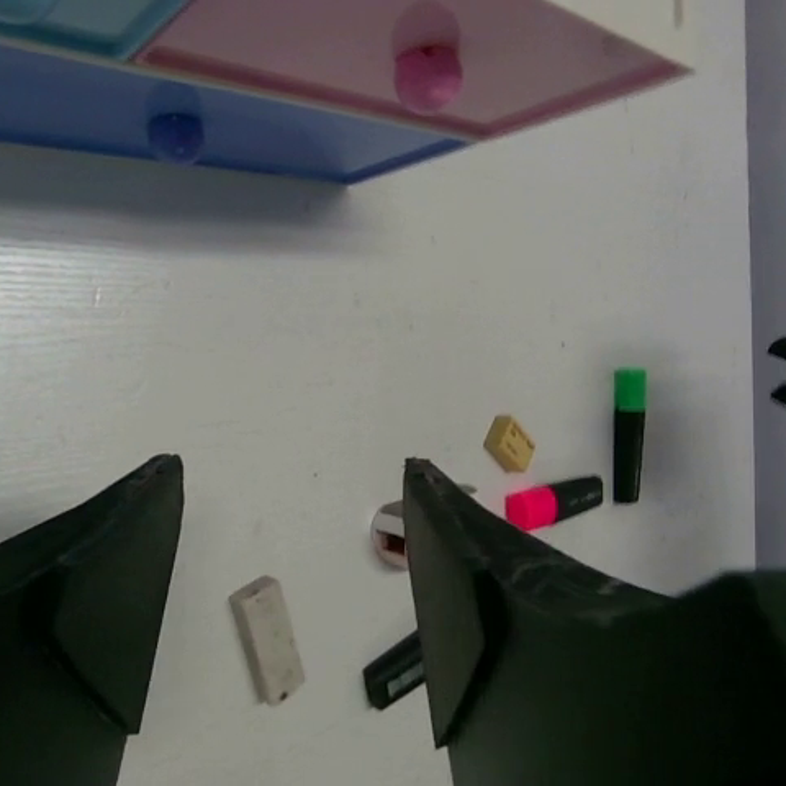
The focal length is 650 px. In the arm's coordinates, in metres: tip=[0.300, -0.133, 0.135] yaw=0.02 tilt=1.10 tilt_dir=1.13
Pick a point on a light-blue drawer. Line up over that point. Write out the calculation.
Light-blue drawer: at (108, 28)
Going straight down, the gripper lands at: (89, 452)
Error right in the image ≈ -0.035 m (measured in the arm's xy plane; from this camera angle, the point appears right of the landing spot)
Error up in the image ≈ 0.104 m
Image right, in the arm's axes = (cos(yaw), sin(yaw)) = (cos(0.02), sin(0.02)) = (1.000, 0.020)
Image up, in the arm's axes = (-sin(yaw), cos(yaw)) = (-0.020, 1.000)
Move = error right × image right + error up × image up = -0.035 × (1.000, 0.020) + 0.104 × (-0.020, 1.000) = (-0.037, 0.103) m
Goal = tip + move = (0.300, -0.133) + (-0.037, 0.103) = (0.263, -0.030) m
Length of the move = √((-0.037)² + 0.103²) = 0.109 m
Already lined up (within 0.02 m)? 0.109 ≥ 0.02, so no
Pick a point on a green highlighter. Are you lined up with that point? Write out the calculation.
Green highlighter: at (629, 380)
Going straight down, the gripper lands at: (89, 452)
Error right in the image ≈ 0.409 m
Error up in the image ≈ 0.043 m
Image right, in the arm's axes = (cos(yaw), sin(yaw)) = (cos(0.02), sin(0.02)) = (1.000, 0.020)
Image up, in the arm's axes = (-sin(yaw), cos(yaw)) = (-0.020, 1.000)
Move = error right × image right + error up × image up = 0.409 × (1.000, 0.020) + 0.043 × (-0.020, 1.000) = (0.408, 0.051) m
Goal = tip + move = (0.300, -0.133) + (0.408, 0.051) = (0.708, -0.082) m
Length of the move = √(0.408² + 0.051²) = 0.411 m
Lined up (within 0.02 m)? 0.411 ≥ 0.02, so no
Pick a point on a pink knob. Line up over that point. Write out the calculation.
Pink knob: at (429, 74)
Going straight down, the gripper lands at: (89, 452)
Error right in the image ≈ 0.043 m
Error up in the image ≈ 0.107 m
Image right, in the arm's axes = (cos(yaw), sin(yaw)) = (cos(0.02), sin(0.02)) = (1.000, 0.020)
Image up, in the arm's axes = (-sin(yaw), cos(yaw)) = (-0.020, 1.000)
Move = error right × image right + error up × image up = 0.043 × (1.000, 0.020) + 0.107 × (-0.020, 1.000) = (0.041, 0.108) m
Goal = tip + move = (0.300, -0.133) + (0.041, 0.108) = (0.341, -0.025) m
Length of the move = √(0.041² + 0.108²) = 0.116 m
Already lined up (within 0.02 m)? 0.116 ≥ 0.02, so no
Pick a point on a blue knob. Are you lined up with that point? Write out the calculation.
Blue knob: at (174, 135)
Going straight down, the gripper lands at: (89, 452)
Error right in the image ≈ 0.009 m
Error up in the image ≈ 0.108 m
Image right, in the arm's axes = (cos(yaw), sin(yaw)) = (cos(0.02), sin(0.02)) = (1.000, 0.020)
Image up, in the arm's axes = (-sin(yaw), cos(yaw)) = (-0.020, 1.000)
Move = error right × image right + error up × image up = 0.009 × (1.000, 0.020) + 0.108 × (-0.020, 1.000) = (0.007, 0.108) m
Goal = tip + move = (0.300, -0.133) + (0.007, 0.108) = (0.307, -0.025) m
Length of the move = √(0.007² + 0.108²) = 0.108 m
Lined up (within 0.02 m)? 0.108 ≥ 0.02, so no
